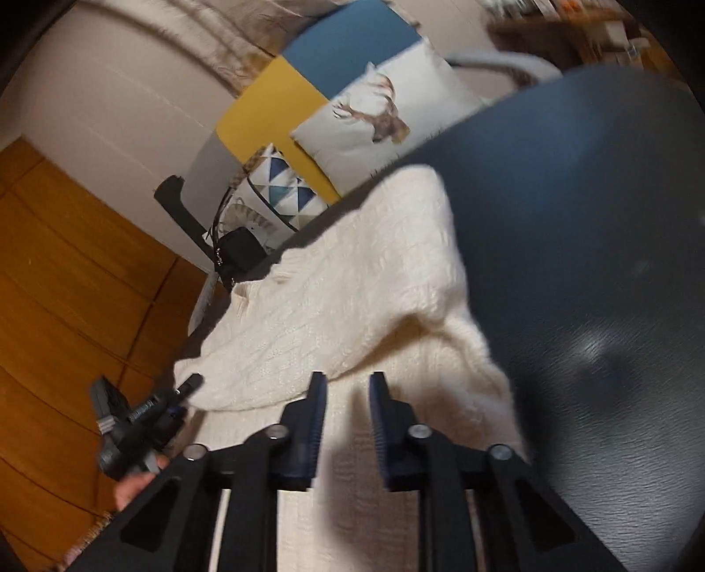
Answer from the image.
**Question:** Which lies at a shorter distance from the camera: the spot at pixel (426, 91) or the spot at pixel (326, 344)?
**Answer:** spot at pixel (326, 344)

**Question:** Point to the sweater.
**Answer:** (344, 299)

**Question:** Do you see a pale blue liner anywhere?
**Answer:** No.

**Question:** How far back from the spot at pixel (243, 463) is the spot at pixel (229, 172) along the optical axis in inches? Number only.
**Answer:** 30.7

